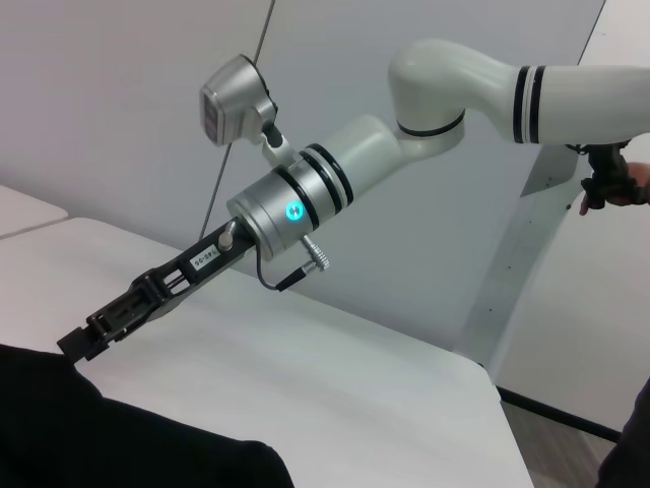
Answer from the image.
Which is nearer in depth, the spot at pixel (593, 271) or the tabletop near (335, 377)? Should be the tabletop near (335, 377).
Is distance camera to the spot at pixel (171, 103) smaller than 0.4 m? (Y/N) N
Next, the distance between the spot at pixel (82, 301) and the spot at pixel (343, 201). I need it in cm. Around 27.6 cm, point to point.
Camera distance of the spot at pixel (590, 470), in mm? Roughly 2326 mm.
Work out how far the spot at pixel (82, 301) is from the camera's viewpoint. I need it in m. Estimated at 0.592 m.
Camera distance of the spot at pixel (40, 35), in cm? Estimated at 80.8 cm.
